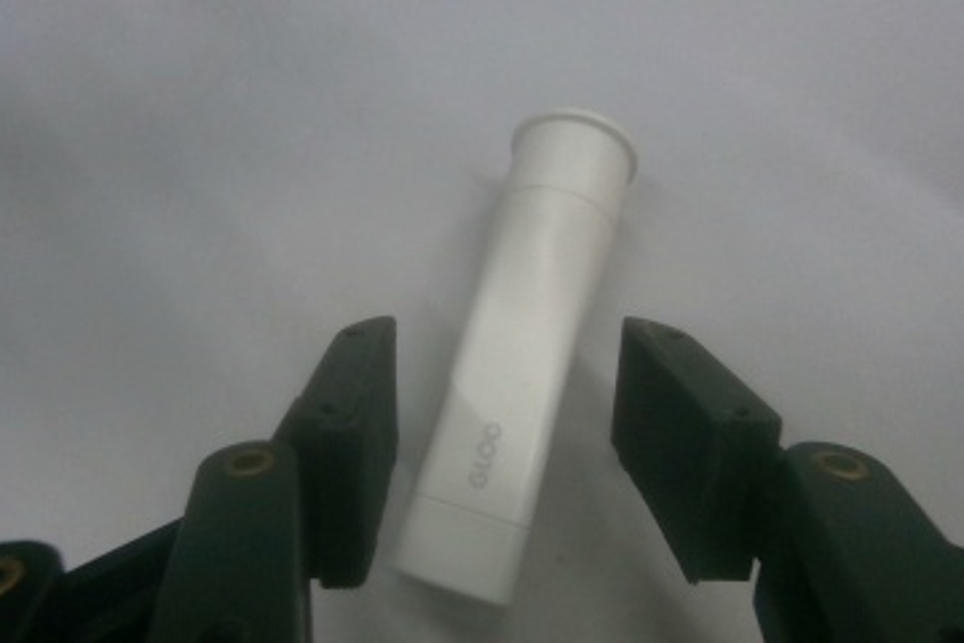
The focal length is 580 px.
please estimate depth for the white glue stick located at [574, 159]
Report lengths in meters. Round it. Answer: ~0.11 m
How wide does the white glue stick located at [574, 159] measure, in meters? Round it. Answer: ~0.02 m
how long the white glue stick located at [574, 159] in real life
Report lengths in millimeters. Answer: ~87 mm
